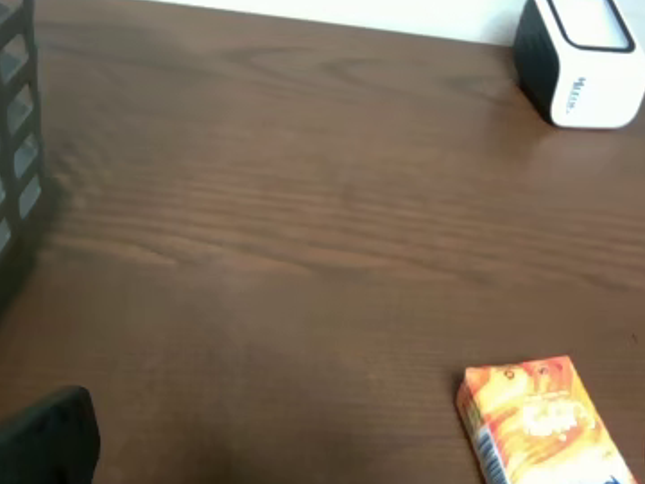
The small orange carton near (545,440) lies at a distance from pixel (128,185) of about 0.271 m.
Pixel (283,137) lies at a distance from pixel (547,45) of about 0.236 m.
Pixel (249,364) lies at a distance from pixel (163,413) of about 0.043 m.
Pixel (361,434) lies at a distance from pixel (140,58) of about 0.360 m.
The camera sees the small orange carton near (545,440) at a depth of 0.237 m.
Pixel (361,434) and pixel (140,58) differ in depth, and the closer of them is pixel (361,434).
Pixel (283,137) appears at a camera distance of 0.420 m.
